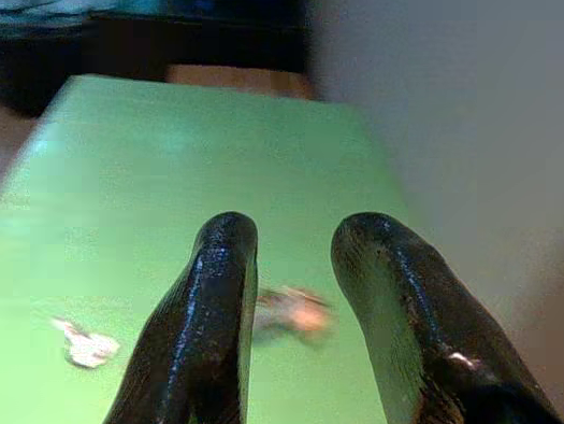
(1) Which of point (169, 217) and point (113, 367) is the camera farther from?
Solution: point (169, 217)
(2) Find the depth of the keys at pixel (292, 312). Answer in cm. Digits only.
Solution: 32.5
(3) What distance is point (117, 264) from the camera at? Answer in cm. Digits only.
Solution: 37.5
